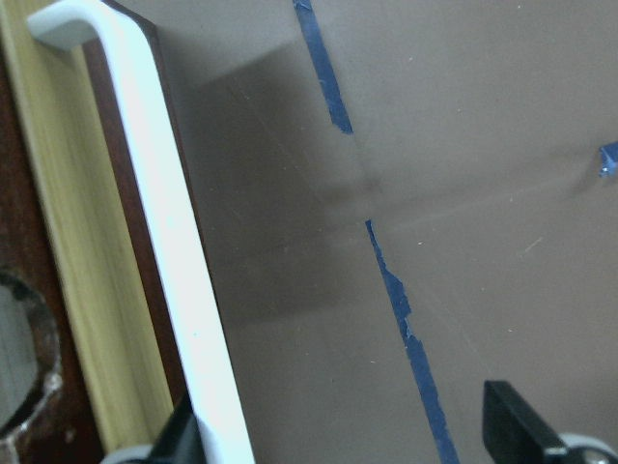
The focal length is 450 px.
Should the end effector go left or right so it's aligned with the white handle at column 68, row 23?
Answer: Left.
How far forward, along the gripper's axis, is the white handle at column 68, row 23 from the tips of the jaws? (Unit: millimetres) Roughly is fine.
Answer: Around 7 mm.
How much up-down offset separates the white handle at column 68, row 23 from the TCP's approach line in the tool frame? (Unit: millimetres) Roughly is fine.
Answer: 131 mm up.
